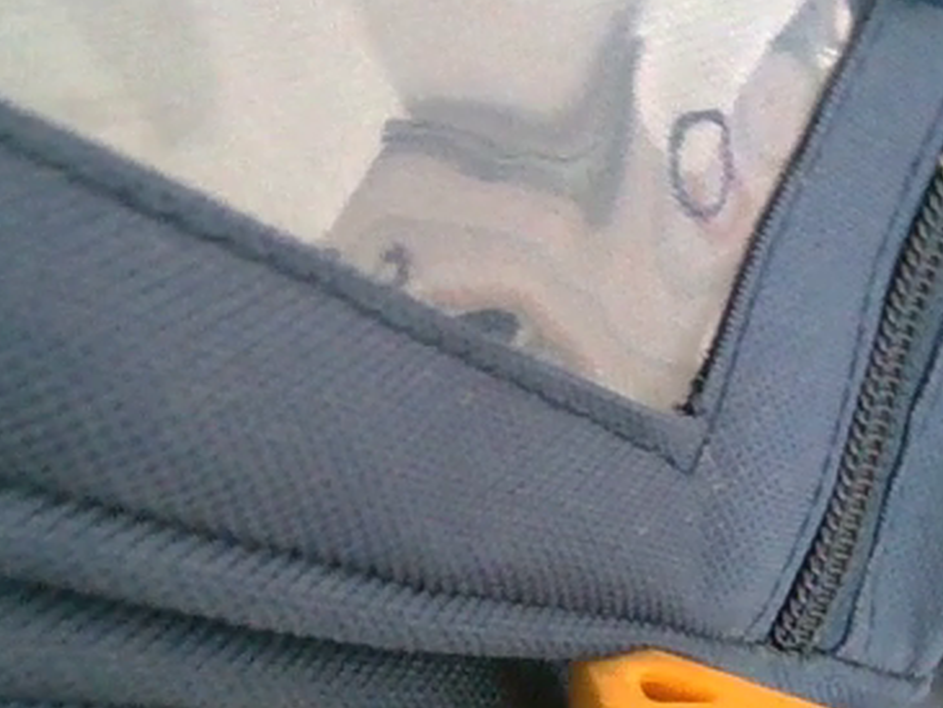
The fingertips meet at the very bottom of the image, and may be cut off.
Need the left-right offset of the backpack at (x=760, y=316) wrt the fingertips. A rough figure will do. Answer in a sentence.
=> Centering the tool tip on the backpack calls for a sideways translation of 3 centimetres right.
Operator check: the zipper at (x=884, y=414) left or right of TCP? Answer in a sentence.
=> The side of the gripper that the zipper at (x=884, y=414) is on is the right.
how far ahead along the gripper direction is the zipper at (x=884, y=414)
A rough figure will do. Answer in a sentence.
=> The gripper's remaining advance to be level with the zipper at (x=884, y=414) is 3 centimetres.
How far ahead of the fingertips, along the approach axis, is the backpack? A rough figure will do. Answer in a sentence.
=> The approach depth from the fingertips to the backpack is about 2 centimetres.
